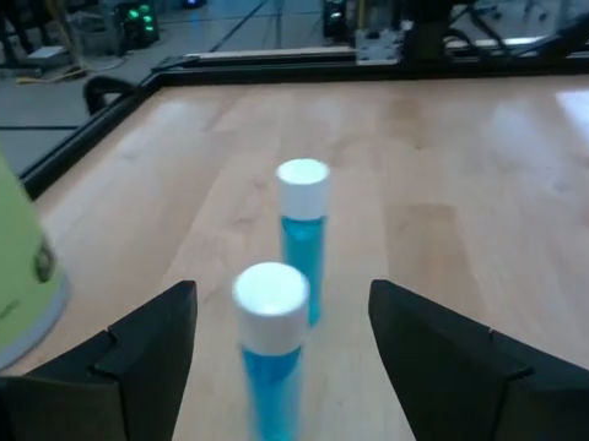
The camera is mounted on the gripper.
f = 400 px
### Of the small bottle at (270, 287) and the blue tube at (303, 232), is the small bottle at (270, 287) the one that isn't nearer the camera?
no

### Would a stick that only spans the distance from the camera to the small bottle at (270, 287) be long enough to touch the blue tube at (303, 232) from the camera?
no

